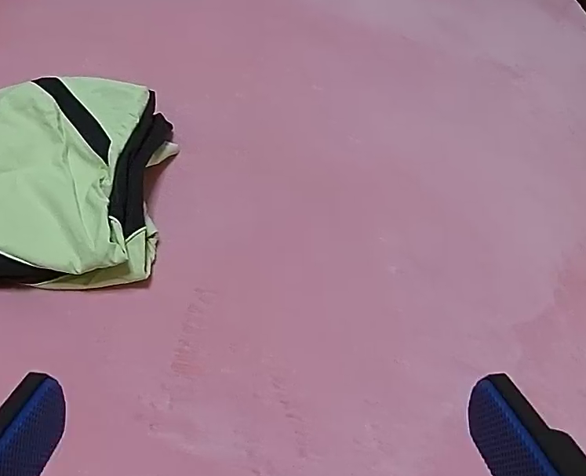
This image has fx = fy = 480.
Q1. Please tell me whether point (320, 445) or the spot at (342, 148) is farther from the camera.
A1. spot at (342, 148)

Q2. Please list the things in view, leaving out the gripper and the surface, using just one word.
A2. Fabric

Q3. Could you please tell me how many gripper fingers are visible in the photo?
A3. Two gripper fingers are visible.

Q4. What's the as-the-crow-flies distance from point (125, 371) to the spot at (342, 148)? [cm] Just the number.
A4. 40.3

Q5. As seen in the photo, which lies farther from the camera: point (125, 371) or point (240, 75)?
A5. point (240, 75)

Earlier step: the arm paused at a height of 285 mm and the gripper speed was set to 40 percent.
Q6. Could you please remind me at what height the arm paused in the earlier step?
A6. The arm paused at a height of 285 mm.

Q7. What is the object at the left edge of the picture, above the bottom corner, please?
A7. It is a folded light green fabric item with black trim.

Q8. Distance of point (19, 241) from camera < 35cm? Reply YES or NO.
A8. NO

